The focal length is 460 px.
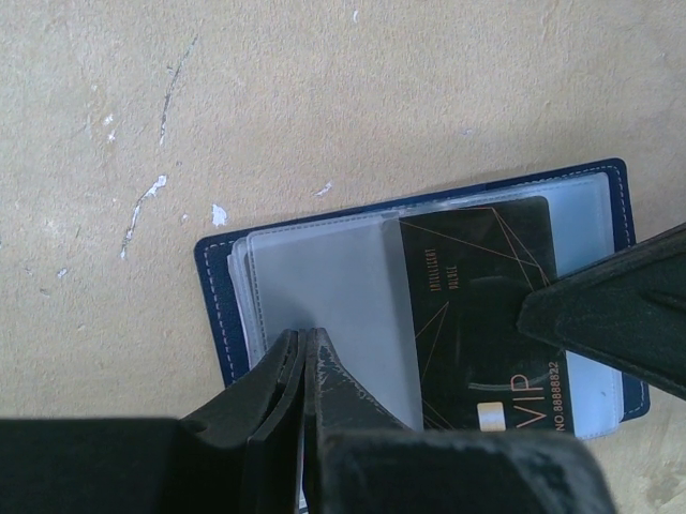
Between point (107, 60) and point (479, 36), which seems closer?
point (107, 60)

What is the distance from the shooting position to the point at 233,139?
15.1 cm

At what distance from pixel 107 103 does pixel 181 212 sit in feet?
0.133

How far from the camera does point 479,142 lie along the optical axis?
16.7cm

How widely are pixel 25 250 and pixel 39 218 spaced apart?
0.011m

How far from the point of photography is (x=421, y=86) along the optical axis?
16.1 cm

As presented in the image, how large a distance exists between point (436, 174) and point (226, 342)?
0.309 feet

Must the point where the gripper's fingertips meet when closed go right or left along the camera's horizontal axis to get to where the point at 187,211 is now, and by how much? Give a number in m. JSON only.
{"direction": "left", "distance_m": 0.040}

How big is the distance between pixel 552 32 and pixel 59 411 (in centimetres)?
21.7

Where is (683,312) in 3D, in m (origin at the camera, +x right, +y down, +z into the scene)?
(0.092, 0.015, 0.126)

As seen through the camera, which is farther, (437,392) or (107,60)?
(437,392)

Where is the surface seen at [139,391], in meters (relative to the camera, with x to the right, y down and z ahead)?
(-0.069, 0.046, 0.153)

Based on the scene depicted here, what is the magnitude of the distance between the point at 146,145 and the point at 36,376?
0.275ft

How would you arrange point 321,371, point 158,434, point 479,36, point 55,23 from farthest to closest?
1. point 479,36
2. point 55,23
3. point 321,371
4. point 158,434

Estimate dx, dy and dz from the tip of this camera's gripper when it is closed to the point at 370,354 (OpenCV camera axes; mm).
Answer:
(21, 8, 14)

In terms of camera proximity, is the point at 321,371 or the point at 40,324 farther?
the point at 40,324

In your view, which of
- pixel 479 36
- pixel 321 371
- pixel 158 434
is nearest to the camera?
pixel 158 434

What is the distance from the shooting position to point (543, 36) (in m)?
0.168

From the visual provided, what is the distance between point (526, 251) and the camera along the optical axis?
15.7cm

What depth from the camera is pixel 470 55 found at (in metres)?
0.164

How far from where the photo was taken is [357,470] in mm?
30

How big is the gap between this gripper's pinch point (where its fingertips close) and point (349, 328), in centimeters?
1.9

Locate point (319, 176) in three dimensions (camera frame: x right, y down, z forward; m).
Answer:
(-0.008, -0.028, 0.158)

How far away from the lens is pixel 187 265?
0.499ft

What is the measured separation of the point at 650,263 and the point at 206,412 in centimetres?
12.2

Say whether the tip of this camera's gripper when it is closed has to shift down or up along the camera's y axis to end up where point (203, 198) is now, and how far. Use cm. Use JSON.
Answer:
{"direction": "up", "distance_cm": 4.6}

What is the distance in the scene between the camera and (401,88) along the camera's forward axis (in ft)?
0.525
